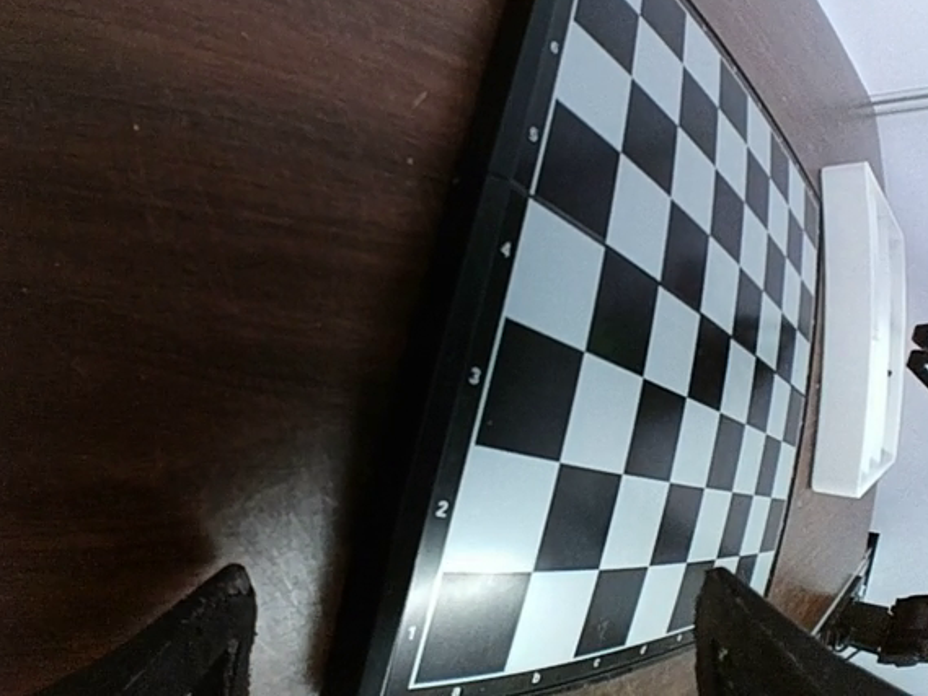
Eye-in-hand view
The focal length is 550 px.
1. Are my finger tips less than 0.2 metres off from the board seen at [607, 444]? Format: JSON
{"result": true}
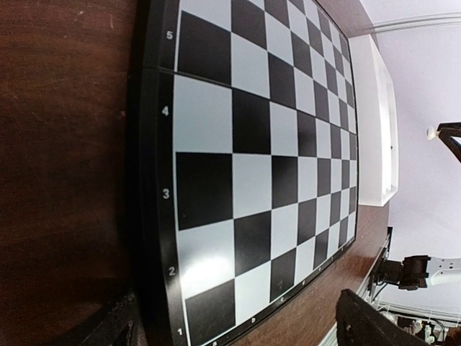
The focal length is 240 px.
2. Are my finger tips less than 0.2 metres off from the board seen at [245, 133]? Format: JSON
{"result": true}
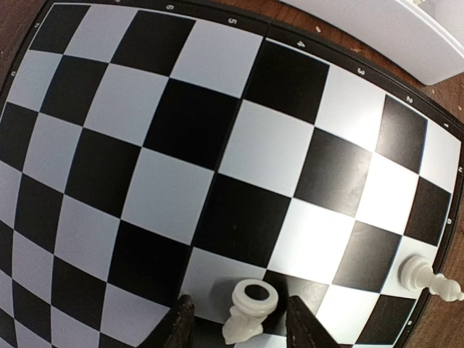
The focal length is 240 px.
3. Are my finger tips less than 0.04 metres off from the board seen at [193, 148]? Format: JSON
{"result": false}
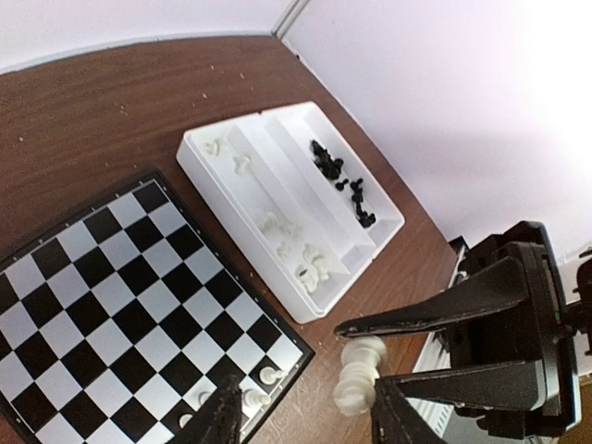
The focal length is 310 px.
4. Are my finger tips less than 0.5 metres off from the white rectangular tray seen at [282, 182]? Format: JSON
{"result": true}
